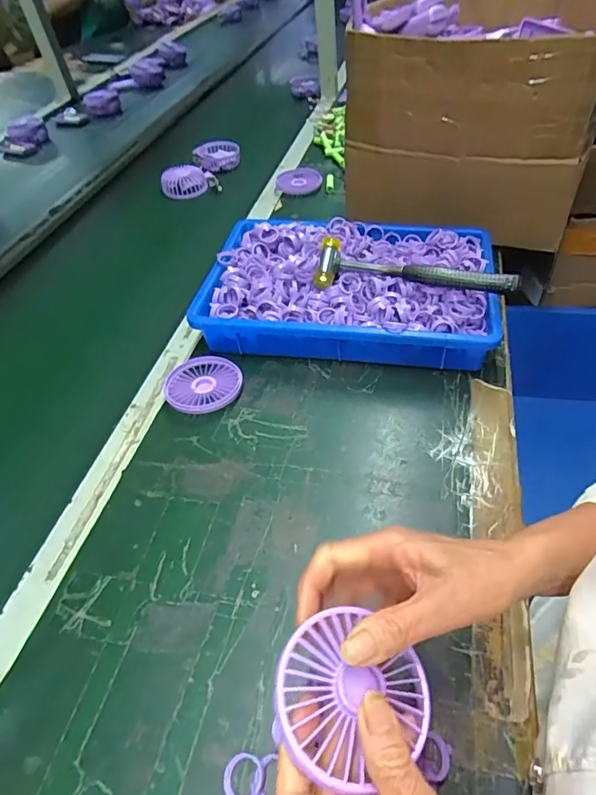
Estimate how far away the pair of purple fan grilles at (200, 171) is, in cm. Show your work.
Edges: (160, 181), (240, 159)
True size ≈ 17.5 cm
Apparent size = √((240 − 160)² + (181 − 159)²) = 83 px
Focal length ≈ 480 px
Distance from the camera = focal length × true size ÷ apparent size = 480 × 17.5 ÷ 83 = 101.2 cm
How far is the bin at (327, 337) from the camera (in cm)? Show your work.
Edges: (190, 305), (502, 339)
True size ≈ 41.5 cm
Apparent size = √((502 − 190)² + (339 − 305)²) = 314 px
Distance from the camera = focal length × true size ÷ apparent size = 480 × 41.5 ÷ 314 = 63.4 cm
